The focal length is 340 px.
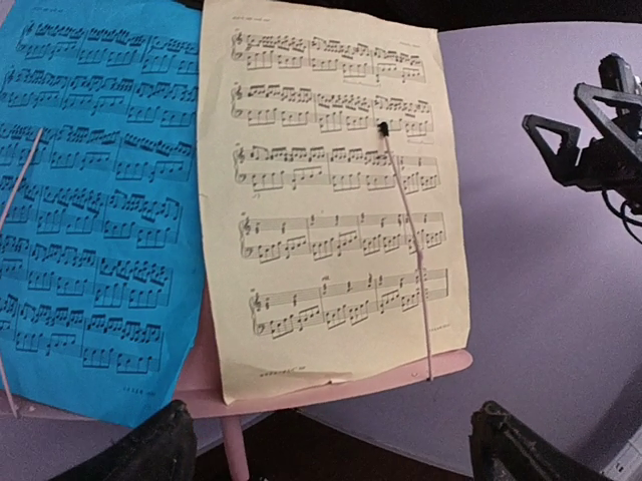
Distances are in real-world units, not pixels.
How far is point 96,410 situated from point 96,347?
0.04m

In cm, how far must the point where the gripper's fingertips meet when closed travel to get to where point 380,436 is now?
81.6

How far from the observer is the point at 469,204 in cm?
60.8

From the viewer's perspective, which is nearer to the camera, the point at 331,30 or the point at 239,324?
the point at 239,324

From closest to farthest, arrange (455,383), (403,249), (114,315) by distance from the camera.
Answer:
1. (114,315)
2. (403,249)
3. (455,383)

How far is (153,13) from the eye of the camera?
0.18 m

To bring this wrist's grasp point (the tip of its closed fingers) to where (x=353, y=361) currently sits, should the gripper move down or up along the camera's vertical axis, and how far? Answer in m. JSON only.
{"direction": "down", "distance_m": 0.027}

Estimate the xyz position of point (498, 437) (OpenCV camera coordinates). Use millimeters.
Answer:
(47, 52, 76)

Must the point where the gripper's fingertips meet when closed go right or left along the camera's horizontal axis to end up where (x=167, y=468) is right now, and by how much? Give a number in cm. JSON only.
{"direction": "left", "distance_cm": 4.8}

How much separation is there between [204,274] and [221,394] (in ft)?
0.26

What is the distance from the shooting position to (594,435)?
46.4 cm

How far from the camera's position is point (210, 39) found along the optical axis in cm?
20.0

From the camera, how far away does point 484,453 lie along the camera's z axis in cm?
8.2

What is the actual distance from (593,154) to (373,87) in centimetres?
23.7

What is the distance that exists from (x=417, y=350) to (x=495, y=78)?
558mm

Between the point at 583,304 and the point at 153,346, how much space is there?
64.7cm

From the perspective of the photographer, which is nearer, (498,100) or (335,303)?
(335,303)

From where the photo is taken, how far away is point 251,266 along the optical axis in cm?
21.5

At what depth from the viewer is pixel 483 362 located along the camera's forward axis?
2.019ft

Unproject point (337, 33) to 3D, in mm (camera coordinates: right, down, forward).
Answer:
(7, -179, 239)

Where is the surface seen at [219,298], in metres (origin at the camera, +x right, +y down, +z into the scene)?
(-0.068, 0.029, 0.201)

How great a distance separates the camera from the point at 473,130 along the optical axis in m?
0.58

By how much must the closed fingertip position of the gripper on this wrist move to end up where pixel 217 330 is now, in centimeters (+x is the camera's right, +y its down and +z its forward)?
(-6.9, -0.5, 10.1)

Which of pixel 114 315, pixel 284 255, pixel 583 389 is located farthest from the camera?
pixel 583 389

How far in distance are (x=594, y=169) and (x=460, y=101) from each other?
1.305ft

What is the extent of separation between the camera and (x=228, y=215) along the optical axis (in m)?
0.21

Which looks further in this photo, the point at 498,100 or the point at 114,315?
the point at 498,100
